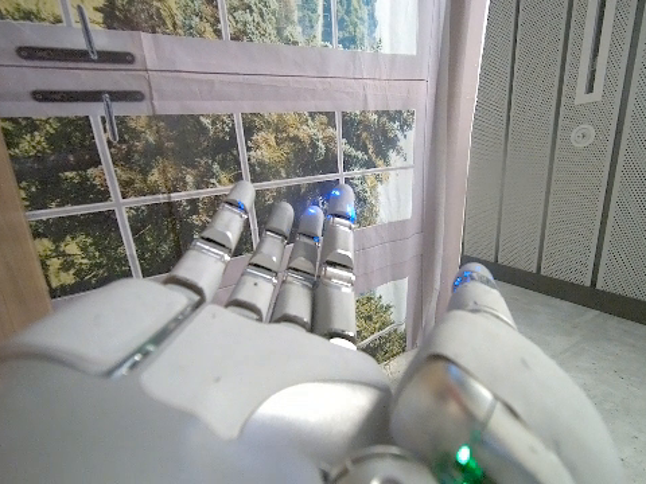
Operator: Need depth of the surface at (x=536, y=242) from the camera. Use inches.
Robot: 48.9 inches.
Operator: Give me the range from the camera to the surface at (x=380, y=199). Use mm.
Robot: 690 millimetres.
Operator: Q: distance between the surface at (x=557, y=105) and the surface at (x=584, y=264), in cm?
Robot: 56.3 centimetres.
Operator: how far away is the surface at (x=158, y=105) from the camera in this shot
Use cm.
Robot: 46.9 centimetres.
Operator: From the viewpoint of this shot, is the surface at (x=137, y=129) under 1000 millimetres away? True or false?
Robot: True.
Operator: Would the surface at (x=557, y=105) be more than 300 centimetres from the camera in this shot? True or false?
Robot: False.
